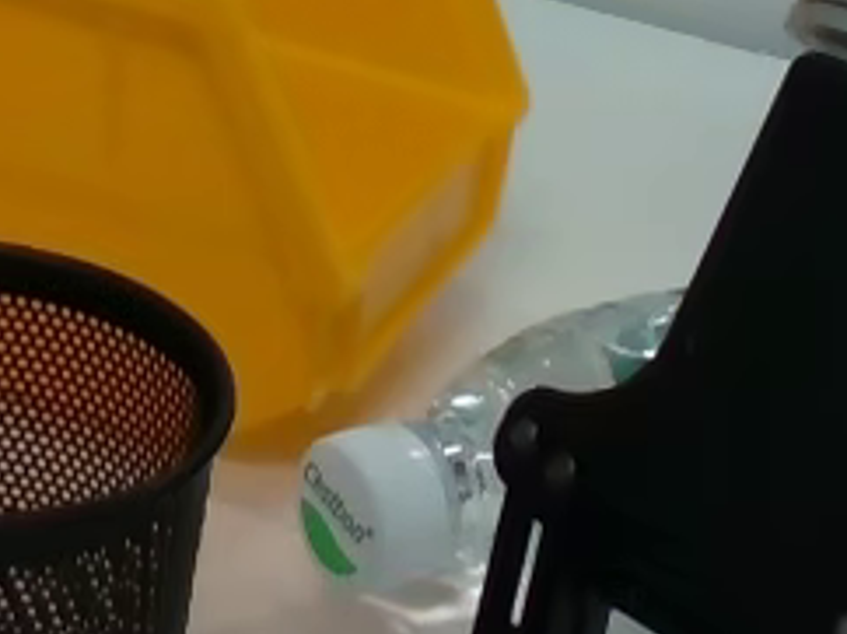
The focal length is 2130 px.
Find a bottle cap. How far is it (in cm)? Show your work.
Position in the image: (376, 492)
Edge pixels: (353, 433), (398, 588)
Size in the image = √((398 − 353)² + (588 − 433)²) = 161 px
Physical size ≈ 3.1 cm
Distance from the camera = focal length × physical size / size in the image = 2130 × 3.1 / 161 = 41.0 cm
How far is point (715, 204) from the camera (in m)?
0.668
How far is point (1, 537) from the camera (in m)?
0.272
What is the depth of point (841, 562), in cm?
29.2
